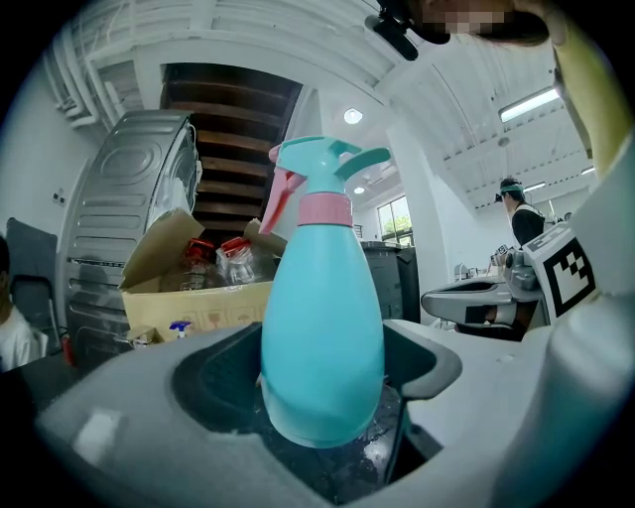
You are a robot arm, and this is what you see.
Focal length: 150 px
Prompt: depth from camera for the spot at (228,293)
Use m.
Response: It's roughly 0.27m from the lens.

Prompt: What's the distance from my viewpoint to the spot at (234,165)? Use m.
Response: It's 1.36m away.

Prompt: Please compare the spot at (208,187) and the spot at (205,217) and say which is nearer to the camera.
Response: Looks like the spot at (208,187).

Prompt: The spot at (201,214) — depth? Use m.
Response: Maybe 1.62m.

